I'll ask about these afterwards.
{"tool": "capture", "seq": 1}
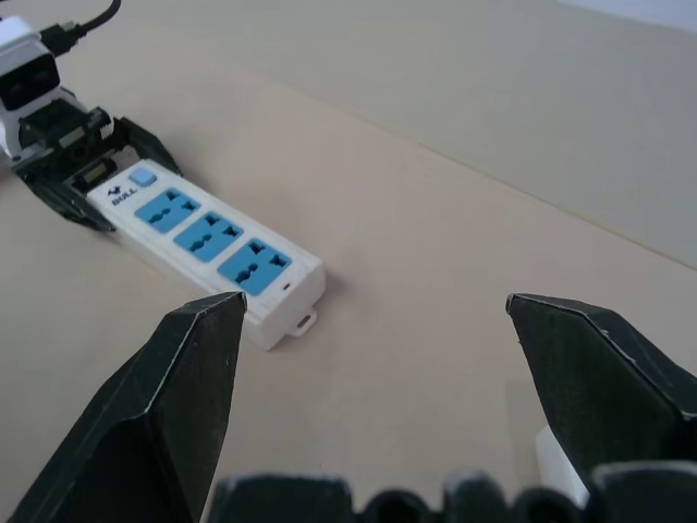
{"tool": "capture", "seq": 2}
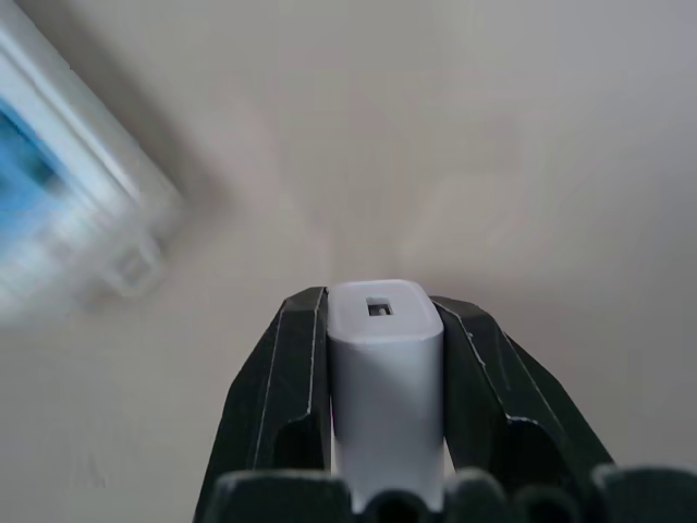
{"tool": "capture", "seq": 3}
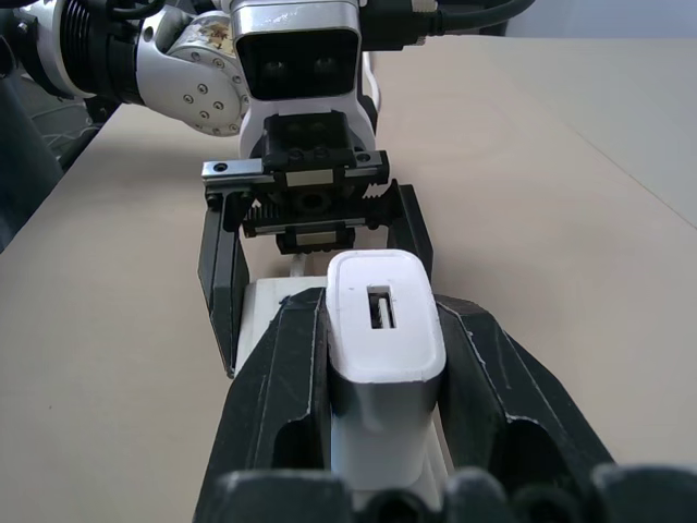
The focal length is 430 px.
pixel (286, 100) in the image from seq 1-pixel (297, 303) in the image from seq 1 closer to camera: Pixel (297, 303) in the image from seq 1
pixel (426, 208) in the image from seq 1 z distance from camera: 0.33 m
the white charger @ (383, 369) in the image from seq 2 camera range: 0.08 m
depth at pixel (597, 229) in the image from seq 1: 0.31 m
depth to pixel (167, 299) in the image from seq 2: 0.14 m
